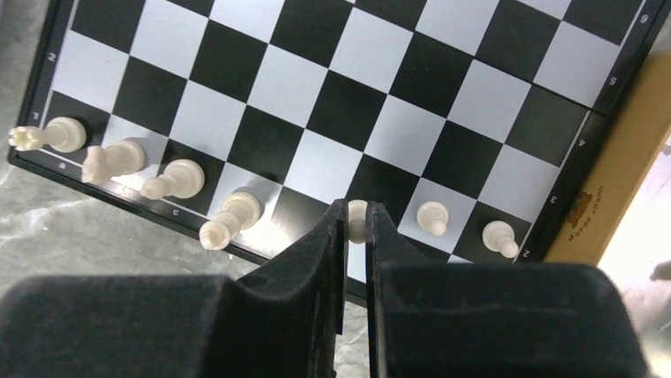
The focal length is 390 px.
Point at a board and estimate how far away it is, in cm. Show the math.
Pixel: (400, 79)
Endpoints: (22, 107), (616, 107)
Size in pixels = 616 - 22 = 594 px
Actual size ≈ 30.2 cm
Depth = focal length * actual size / size in pixels = 390 * 30.2 / 594 = 19.8 cm
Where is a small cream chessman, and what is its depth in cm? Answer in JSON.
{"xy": [62, 135], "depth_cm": 18.9}
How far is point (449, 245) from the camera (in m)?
0.20
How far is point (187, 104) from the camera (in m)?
0.19
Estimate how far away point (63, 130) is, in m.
0.19
